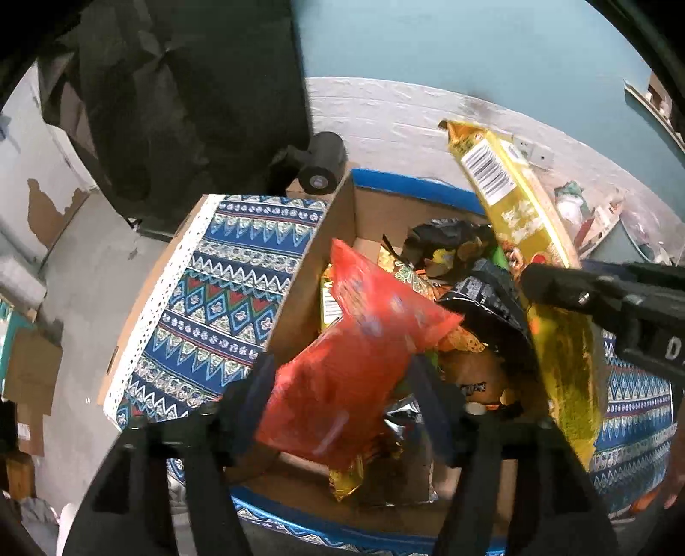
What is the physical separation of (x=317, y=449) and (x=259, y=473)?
0.09 metres

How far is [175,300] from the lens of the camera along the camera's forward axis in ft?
1.02

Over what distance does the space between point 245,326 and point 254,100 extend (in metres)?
0.51

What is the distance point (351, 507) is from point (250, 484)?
0.275 ft

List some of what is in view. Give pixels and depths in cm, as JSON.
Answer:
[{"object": "patterned cloth", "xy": [223, 295], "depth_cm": 31.9}, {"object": "cardboard box", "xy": [300, 274], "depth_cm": 19.6}]

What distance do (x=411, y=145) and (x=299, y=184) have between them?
1.302ft

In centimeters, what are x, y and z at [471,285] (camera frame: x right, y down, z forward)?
(9.6, -0.2, 17.8)

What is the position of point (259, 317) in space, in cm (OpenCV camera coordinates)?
(-9.9, 3.5, 30.7)

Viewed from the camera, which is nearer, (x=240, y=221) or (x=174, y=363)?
(x=174, y=363)

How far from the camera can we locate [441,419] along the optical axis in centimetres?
7.2

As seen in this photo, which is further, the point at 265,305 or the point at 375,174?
the point at 265,305

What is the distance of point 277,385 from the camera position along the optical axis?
140 millimetres

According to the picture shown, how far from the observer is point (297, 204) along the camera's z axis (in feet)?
1.22

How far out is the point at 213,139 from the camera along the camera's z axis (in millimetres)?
418

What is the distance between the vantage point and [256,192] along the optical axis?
639 millimetres

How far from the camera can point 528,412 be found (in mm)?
170

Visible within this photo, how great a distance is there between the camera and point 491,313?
0.16 m
